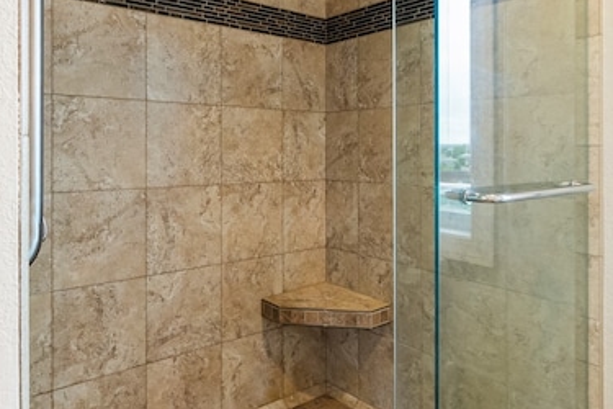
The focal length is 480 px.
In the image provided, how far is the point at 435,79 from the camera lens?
3.84 feet

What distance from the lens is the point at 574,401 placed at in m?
1.62

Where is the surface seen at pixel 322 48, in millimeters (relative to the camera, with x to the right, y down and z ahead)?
(82, -855, 2563)

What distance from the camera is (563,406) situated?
161 cm

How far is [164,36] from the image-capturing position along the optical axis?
1.95m

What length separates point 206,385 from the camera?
2206mm

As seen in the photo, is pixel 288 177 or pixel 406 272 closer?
pixel 406 272

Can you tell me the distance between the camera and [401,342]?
4.41 ft

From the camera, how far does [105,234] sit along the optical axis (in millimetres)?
1844

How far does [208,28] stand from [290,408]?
1.89 m

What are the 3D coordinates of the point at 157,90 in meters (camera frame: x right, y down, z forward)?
(-0.64, -0.49, 1.95)

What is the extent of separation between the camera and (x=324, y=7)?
2553mm

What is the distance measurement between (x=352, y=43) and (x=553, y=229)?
136 cm

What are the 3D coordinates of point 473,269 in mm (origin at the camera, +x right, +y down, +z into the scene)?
(433, 164, 1350)

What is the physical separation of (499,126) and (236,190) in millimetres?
1241

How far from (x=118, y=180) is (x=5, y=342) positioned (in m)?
1.50

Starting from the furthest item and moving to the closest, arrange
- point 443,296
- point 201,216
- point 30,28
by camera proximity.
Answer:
1. point 201,216
2. point 443,296
3. point 30,28

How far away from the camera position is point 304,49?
8.13 ft

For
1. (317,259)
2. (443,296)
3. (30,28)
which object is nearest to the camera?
(30,28)

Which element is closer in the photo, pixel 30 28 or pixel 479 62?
pixel 30 28

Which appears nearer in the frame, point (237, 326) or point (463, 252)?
point (463, 252)

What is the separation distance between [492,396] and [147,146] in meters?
1.49

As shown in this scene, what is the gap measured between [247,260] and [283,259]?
0.22 metres
